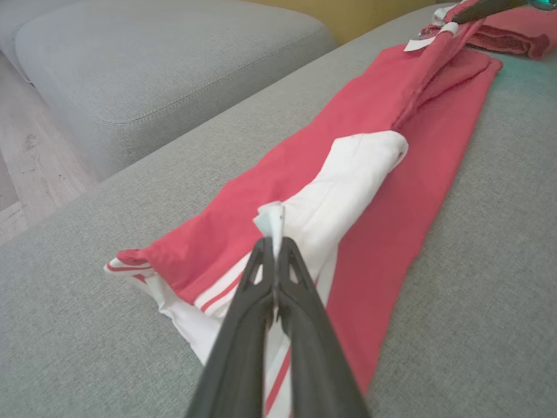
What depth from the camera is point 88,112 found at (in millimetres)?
521

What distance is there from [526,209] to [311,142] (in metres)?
0.172

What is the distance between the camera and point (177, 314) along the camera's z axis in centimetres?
17.7

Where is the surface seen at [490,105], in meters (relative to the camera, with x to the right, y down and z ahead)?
(0.213, -0.105, 0.293)

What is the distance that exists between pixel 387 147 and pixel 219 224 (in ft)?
0.390

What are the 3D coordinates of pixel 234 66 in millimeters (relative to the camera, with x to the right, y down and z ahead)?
(-82, -263, 548)

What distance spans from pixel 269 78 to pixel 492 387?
57.4 centimetres

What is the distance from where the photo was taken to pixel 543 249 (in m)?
0.192

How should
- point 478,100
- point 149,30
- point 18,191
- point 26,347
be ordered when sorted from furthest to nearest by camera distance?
point 18,191
point 149,30
point 478,100
point 26,347

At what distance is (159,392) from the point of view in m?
0.157

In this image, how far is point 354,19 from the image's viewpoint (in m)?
0.689

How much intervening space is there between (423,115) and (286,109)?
0.480 feet

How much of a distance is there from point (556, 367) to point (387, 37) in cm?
47.8

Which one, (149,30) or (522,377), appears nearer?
(522,377)

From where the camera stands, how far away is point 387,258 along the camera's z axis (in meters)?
0.187

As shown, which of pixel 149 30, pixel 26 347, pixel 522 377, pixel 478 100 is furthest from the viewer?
pixel 149 30

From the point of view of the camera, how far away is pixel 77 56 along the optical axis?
2.122ft

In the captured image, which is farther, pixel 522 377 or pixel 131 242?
pixel 131 242

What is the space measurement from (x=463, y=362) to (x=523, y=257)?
0.088 metres

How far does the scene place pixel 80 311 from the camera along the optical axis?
0.199 meters

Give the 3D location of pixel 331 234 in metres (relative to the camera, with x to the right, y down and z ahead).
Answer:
(0.025, 0.012, 0.138)

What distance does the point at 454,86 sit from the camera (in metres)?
0.307

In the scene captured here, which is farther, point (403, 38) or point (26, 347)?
point (403, 38)
